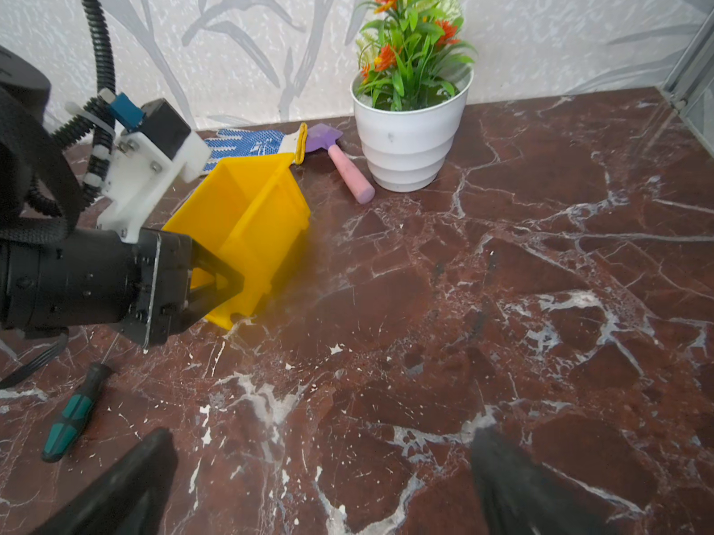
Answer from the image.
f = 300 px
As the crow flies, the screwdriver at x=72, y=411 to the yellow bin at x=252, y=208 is 0.256 m.
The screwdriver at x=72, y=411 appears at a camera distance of 0.260 m.
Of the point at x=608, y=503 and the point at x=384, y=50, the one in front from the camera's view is the point at x=608, y=503.
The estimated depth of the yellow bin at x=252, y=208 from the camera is 0.291 m.
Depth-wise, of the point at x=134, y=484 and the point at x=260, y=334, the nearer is the point at x=134, y=484.
